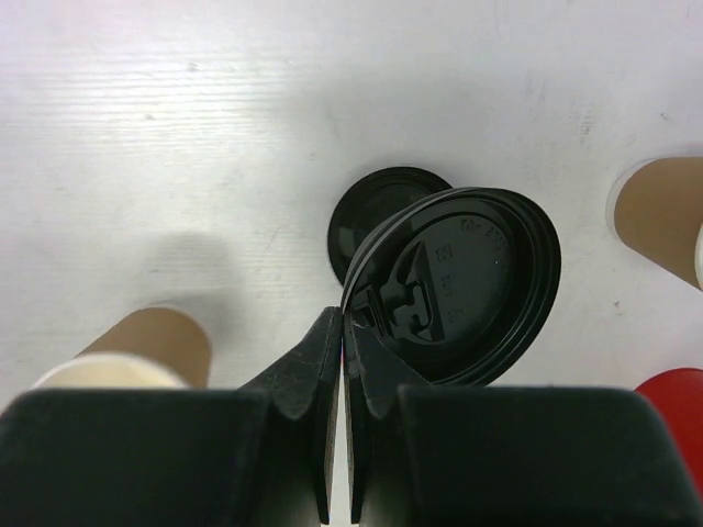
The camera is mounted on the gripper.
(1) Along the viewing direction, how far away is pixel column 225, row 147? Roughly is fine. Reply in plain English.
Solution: Approximately 26 centimeters.
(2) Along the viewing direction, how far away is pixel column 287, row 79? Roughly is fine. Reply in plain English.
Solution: Approximately 26 centimeters.
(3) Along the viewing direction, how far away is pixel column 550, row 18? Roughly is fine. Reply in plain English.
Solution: Approximately 26 centimeters.
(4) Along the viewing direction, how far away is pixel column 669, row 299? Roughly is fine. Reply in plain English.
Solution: Approximately 33 centimeters.
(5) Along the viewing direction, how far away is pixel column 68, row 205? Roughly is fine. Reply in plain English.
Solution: Approximately 27 centimeters.
